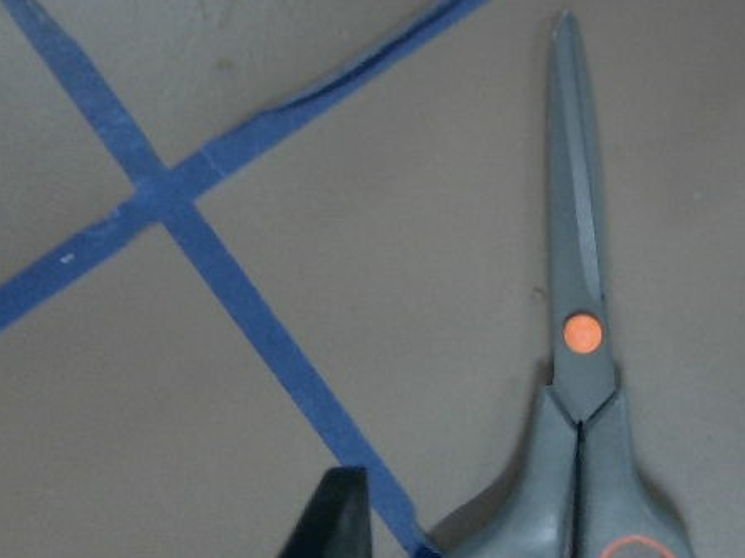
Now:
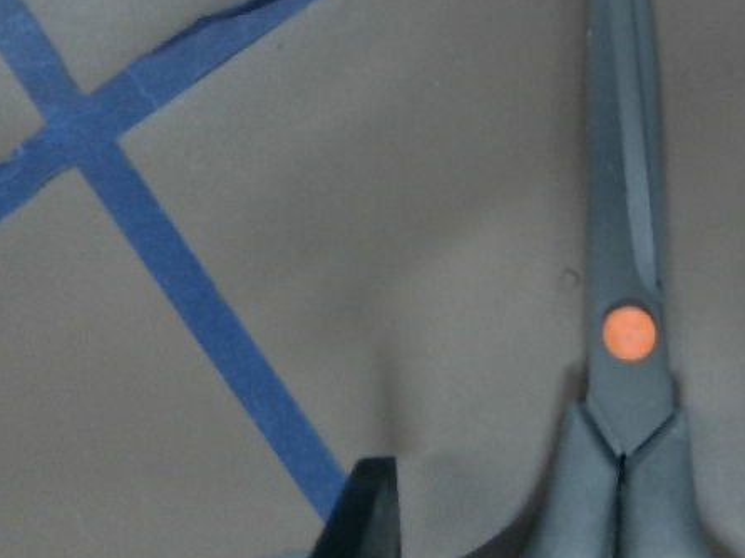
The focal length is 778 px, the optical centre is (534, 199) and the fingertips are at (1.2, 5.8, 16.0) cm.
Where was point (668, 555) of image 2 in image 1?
[614, 492]
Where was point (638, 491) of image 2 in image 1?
[592, 447]
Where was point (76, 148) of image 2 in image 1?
[160, 208]
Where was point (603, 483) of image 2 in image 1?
[566, 442]
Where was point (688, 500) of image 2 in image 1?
[629, 452]
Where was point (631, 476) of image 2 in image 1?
[587, 436]
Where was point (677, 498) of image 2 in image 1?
[620, 451]
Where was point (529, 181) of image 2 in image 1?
[506, 226]
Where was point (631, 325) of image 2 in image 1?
[584, 328]
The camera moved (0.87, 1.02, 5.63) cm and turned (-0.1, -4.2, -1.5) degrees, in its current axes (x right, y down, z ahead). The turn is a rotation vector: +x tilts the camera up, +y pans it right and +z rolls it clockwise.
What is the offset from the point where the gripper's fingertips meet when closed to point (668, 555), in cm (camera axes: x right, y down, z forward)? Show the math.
Match in image 1: (614, 492)
Lens distortion: small
With the camera's turn undone = (614, 492) rotated by (0.1, 4.2, 1.5) degrees = (664, 496)
Parallax in y = 496 - 555 = -59 px
Pixels from centre = 496 - 199 = 297 px
Depth = (focal length × move down - pixels from centre × move ahead) / parallax = (778 × 1.02 - 297 × 5.63) / (-59) = (793.56 - 1672.11) / (-59) = -878.55 / (-59) = 14.9 cm
Right of the camera = (x - centre x) × depth / focal length = (668 - 534) × 14.9 / 778 = 2.6 cm
Down from the camera = (y - centre y) × depth / focal length = (555 - 199) × 14.9 / 778 = 6.8 cm
Offset = (right, down, depth) - fingertips = (2.6, 6.8, 14.9) - (1.2, 5.8, 16.0) = (1.4, 1.0, -1.1) cm
Would closing now pinch that exact spot? yes
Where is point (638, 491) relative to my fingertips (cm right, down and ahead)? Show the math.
Match in image 1: (592, 447)
Lens distortion: small
With the camera's turn undone = (592, 447) rotated by (0.1, 4.2, 1.5) degrees = (643, 450)
Parallax in y = 450 - 491 = -41 px
Pixels from centre = 450 - 199 = 251 px
Depth = (focal length × move down - pixels from centre × move ahead) / parallax = (778 × 1.02 - 251 × 5.63) / (-41) = (793.56 - 1413.13) / (-41) = -619.57 / (-41) = 15.1 cm
Right of the camera = (x - centre x) × depth / focal length = (638 - 534) × 15.1 / 778 = 2.0 cm
Down from the camera = (y - centre y) × depth / focal length = (491 - 199) × 15.1 / 778 = 5.7 cm
Offset = (right, down, depth) - fingertips = (2.0, 5.7, 15.1) - (1.2, 5.8, 16.0) = (0.8, -0.1, -0.9) cm
Would closing now pinch that exact spot? yes
